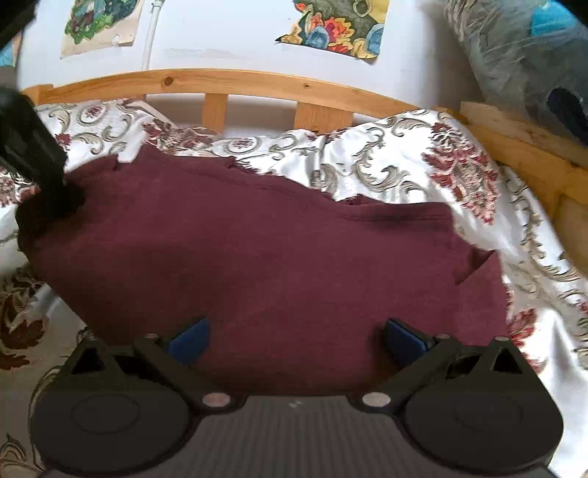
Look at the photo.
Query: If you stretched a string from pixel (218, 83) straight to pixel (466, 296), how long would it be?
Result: 53.7 cm.
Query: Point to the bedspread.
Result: (404, 165)
